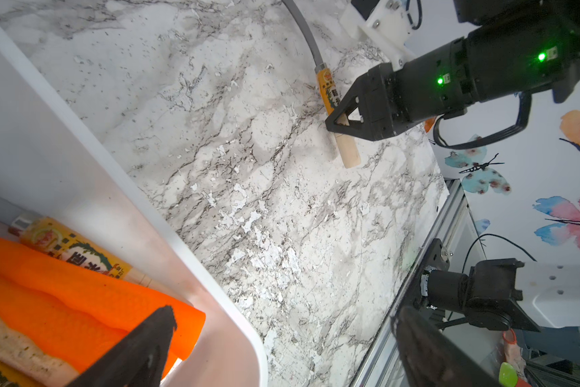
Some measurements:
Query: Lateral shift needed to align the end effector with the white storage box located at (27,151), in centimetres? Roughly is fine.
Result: Left 19 cm.
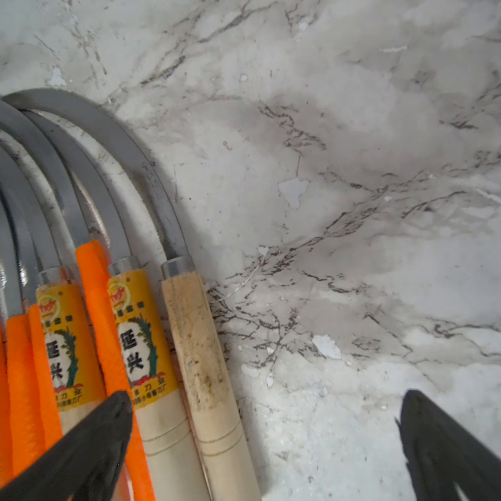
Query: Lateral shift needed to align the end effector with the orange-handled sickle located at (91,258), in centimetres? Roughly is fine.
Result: Left 10 cm.
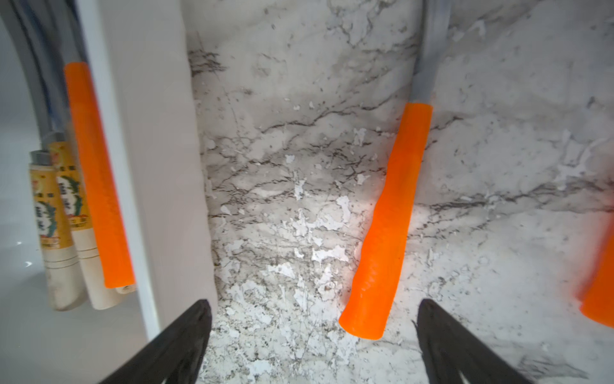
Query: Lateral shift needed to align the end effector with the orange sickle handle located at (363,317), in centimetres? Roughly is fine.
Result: Right 4 cm.
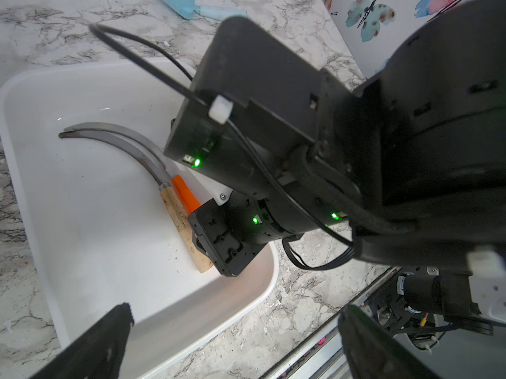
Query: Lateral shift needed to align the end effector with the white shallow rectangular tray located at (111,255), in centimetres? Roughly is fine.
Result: Left 16 cm.
